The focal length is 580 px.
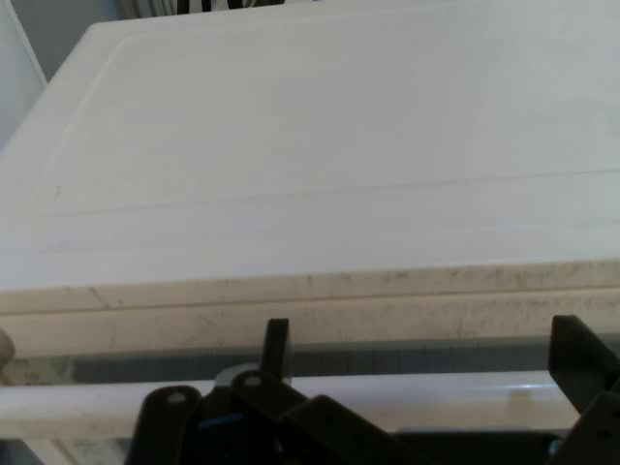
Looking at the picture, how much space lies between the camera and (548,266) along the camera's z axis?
24.3 cm

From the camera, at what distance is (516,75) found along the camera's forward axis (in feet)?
1.17

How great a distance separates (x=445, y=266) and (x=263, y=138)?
0.464 feet

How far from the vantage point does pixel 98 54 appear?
0.45 m

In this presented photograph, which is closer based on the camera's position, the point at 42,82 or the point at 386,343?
the point at 386,343

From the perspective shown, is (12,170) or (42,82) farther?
(42,82)

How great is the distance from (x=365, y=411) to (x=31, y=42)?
0.81 m

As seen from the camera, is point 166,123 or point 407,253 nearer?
point 407,253

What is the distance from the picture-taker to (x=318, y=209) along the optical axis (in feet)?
0.93

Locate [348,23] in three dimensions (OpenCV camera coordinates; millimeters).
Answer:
(28, -158, 445)

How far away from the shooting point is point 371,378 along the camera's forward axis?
0.769ft

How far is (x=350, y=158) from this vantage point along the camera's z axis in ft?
1.02

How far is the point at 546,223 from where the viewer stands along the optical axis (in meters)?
0.26

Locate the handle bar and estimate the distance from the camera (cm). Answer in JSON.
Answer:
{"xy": [417, 395], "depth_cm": 22.4}

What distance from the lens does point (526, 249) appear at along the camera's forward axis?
0.25 metres

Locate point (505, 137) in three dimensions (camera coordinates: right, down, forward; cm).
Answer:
(10.2, -5.0, 31.0)

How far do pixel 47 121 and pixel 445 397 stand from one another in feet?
0.98

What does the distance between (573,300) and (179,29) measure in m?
0.36
